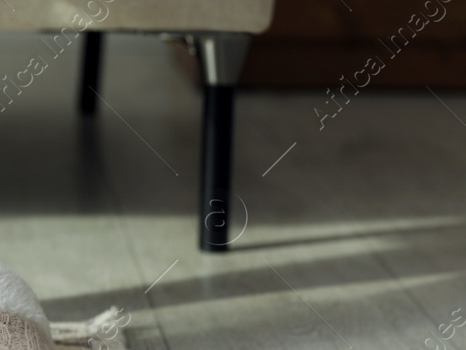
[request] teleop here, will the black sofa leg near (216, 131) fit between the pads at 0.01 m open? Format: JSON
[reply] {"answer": false}
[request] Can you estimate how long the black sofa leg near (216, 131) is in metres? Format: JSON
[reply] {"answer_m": 0.17}
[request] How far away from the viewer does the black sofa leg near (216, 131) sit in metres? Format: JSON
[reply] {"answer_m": 1.31}
